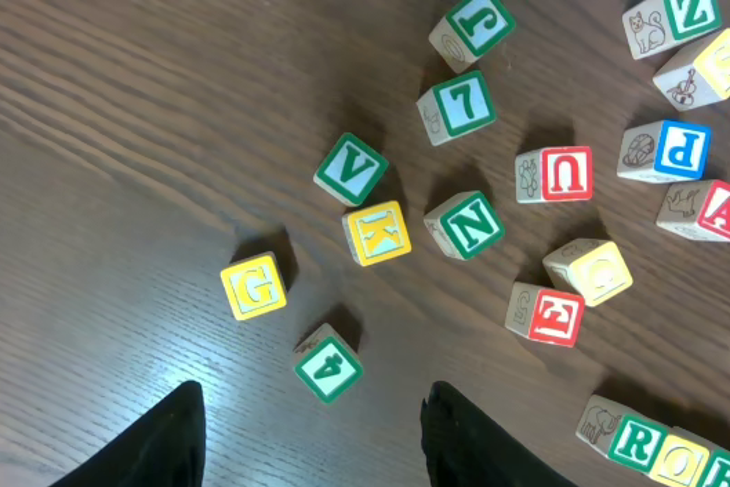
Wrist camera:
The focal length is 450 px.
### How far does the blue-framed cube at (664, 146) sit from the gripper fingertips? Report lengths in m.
0.274 m.

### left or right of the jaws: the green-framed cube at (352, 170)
Right.

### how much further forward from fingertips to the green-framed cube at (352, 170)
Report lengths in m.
0.169 m.

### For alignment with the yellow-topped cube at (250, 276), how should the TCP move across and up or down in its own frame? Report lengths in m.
Left: 0.033 m; down: 0.050 m.

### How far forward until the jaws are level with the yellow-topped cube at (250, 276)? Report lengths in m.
0.145 m.

